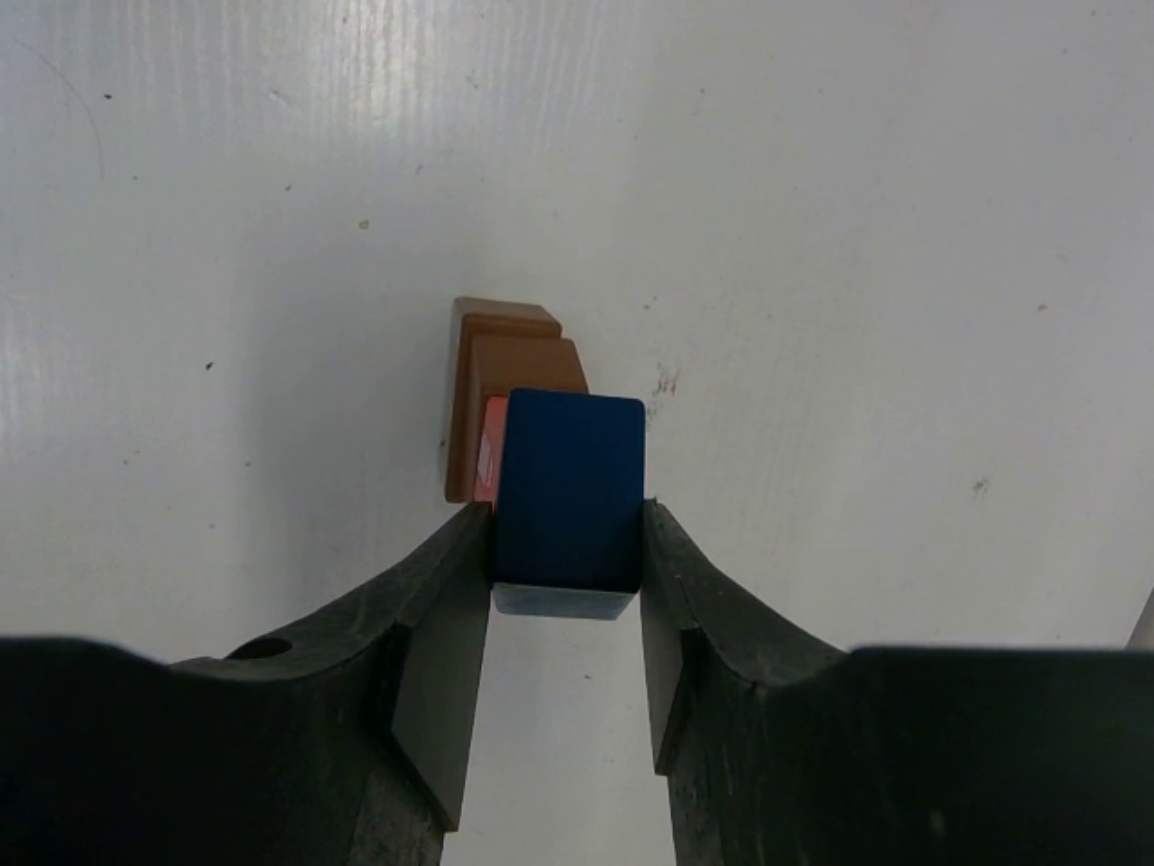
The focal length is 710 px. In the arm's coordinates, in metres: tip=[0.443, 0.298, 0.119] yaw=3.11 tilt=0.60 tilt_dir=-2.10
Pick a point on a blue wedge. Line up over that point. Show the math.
Blue wedge: pixel (572, 488)
Spot straight below the gripper: (565, 518)
Offset right in the image ≈ 0.001 m
Offset up in the image ≈ 0.010 m
Image right, in the arm's axes = (cos(yaw), sin(yaw)) = (cos(3.11), sin(3.11)) = (-1.000, 0.032)
Image up, in the arm's axes = (-sin(yaw), cos(yaw)) = (-0.032, -1.000)
Move = offset right * image right + offset up * image up = 0.001 * (-1.000, 0.032) + 0.010 * (-0.032, -1.000) = (-0.001, -0.010) m
Target = tip + move = (0.443, 0.298) + (-0.001, -0.010) = (0.442, 0.288) m
Length of the move = sqrt((-0.001)^2 + (-0.010)^2) = 0.010 m
Lined up before the move (within 0.02 m)? 0.010 < 0.02, so yes
